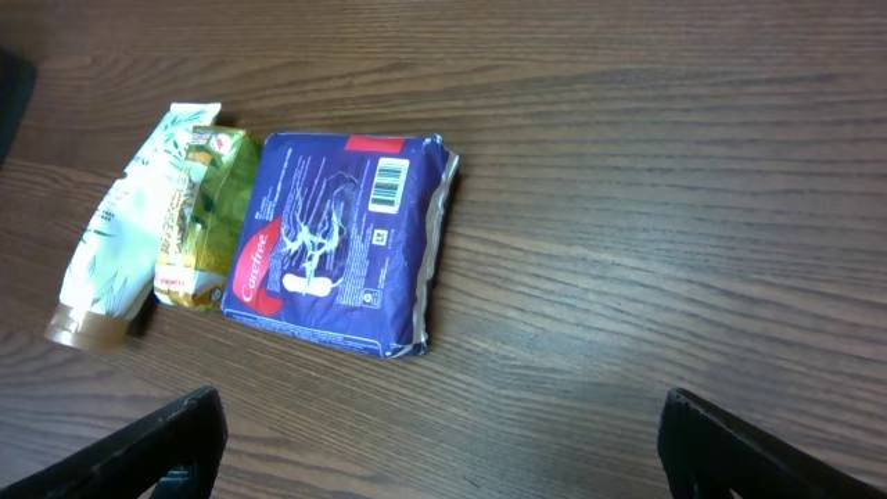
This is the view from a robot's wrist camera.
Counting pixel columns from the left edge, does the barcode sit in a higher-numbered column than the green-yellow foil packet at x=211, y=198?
Yes.
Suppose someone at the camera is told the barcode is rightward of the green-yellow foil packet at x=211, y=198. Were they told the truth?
Yes.
